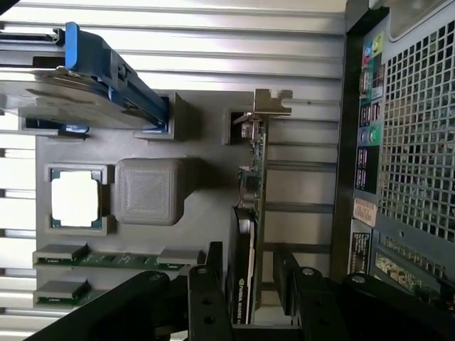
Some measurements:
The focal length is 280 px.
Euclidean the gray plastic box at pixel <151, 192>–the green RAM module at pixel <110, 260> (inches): 6.5
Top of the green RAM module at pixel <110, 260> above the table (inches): 1.2
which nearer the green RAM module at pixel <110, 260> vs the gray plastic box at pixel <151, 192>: gray plastic box
